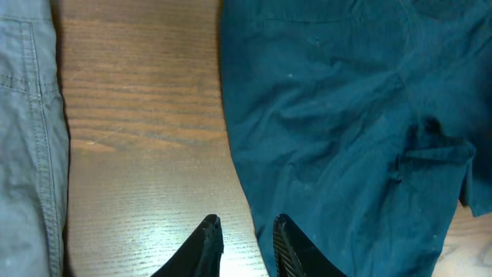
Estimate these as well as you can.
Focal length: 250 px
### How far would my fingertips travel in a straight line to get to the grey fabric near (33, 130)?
Around 24.1 centimetres to the grey fabric near (33, 130).

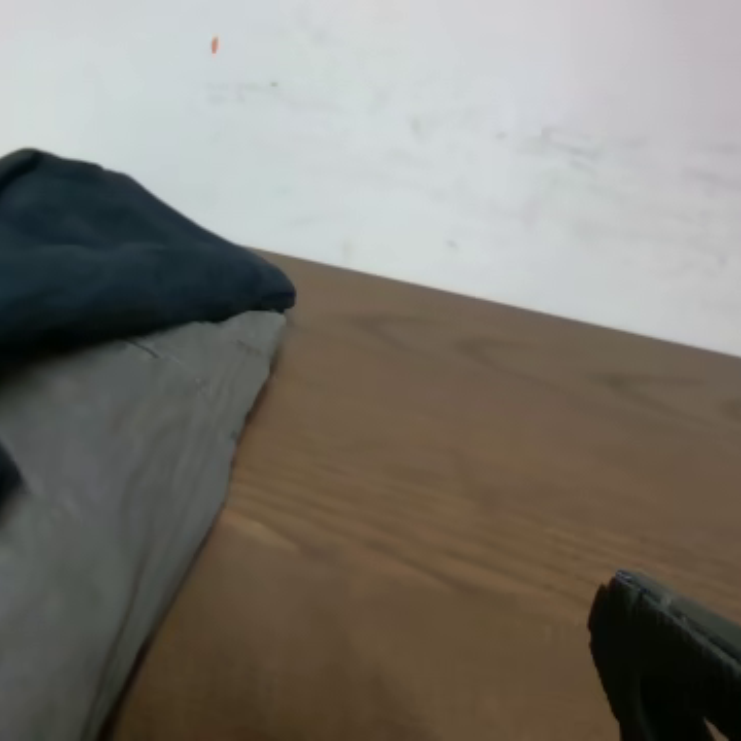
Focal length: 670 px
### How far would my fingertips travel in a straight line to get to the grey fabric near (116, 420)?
Around 22.1 centimetres to the grey fabric near (116, 420).

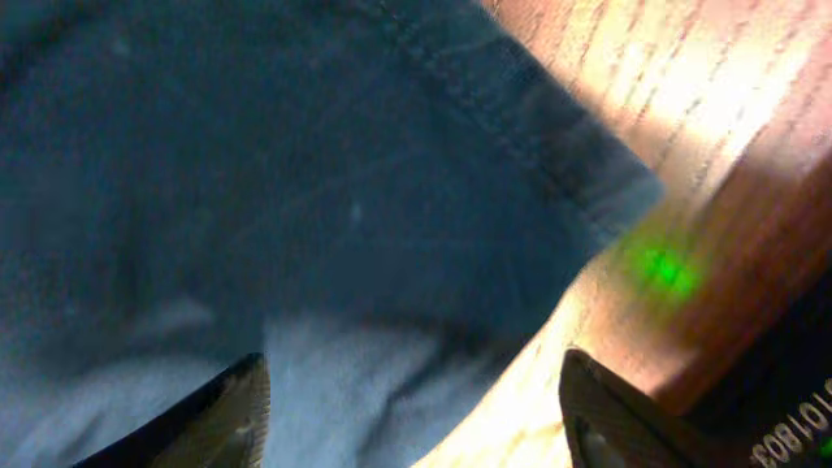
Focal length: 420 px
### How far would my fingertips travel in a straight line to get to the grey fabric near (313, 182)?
Around 5.0 centimetres to the grey fabric near (313, 182).

